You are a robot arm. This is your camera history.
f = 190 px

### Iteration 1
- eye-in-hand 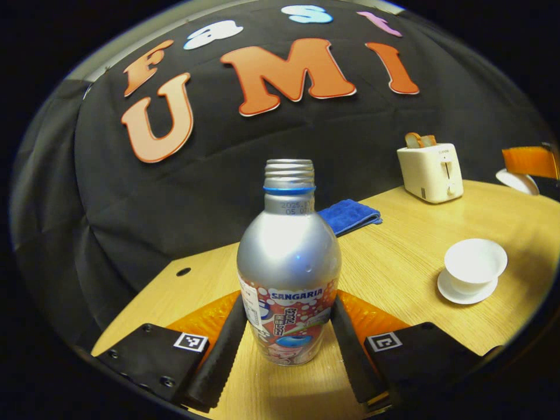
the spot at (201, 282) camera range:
389 mm.
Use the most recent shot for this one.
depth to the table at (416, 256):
231 mm.
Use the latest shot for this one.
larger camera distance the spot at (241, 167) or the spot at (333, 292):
The spot at (241, 167).

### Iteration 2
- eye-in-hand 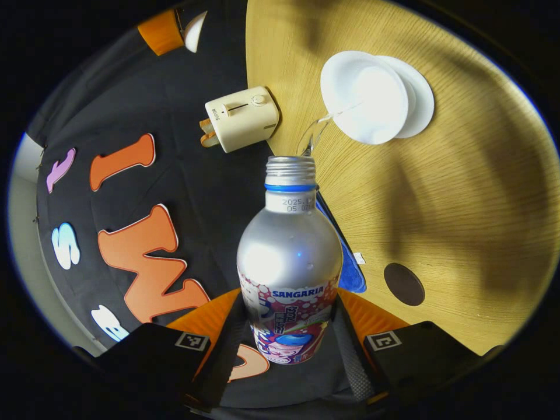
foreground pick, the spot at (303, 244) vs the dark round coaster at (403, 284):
The spot at (303, 244).

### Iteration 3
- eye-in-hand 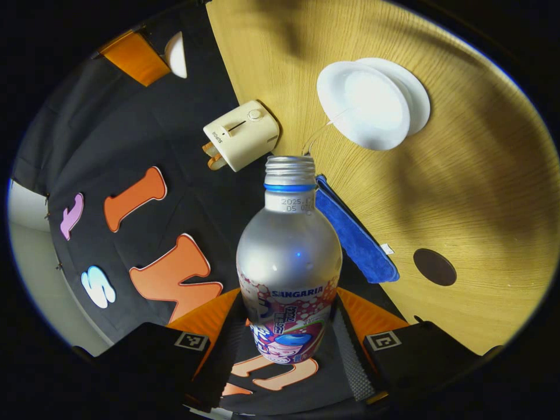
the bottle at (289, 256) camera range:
86 mm.
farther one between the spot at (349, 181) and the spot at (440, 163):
The spot at (349, 181).
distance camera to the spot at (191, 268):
497 mm.
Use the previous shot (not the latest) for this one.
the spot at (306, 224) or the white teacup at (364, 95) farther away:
The white teacup at (364, 95).

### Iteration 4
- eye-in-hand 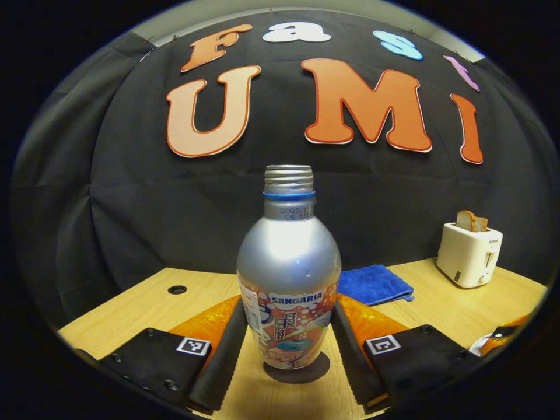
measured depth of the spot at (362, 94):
357 mm.
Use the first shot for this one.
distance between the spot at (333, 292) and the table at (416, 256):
230 mm.
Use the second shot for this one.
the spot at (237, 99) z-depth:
353 mm.
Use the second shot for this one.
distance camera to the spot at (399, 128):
91 mm.
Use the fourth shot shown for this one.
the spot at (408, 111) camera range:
356 mm.
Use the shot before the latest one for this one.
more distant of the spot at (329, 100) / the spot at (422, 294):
The spot at (422, 294).
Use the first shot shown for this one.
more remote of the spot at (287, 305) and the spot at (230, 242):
The spot at (230, 242).
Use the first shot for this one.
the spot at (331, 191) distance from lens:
565 mm.
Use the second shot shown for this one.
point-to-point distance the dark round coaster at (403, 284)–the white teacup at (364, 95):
305 mm.
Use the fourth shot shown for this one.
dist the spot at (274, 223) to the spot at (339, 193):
361 mm.
